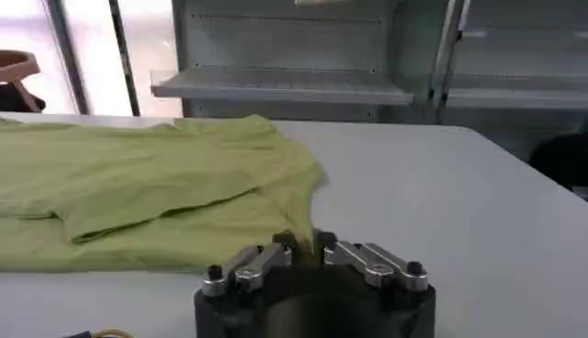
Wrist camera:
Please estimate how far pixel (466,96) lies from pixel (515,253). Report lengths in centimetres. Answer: 99.5
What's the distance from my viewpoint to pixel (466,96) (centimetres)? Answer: 107.9
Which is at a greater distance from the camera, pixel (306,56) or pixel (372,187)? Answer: pixel (306,56)
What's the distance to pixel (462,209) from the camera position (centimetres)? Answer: 30.3
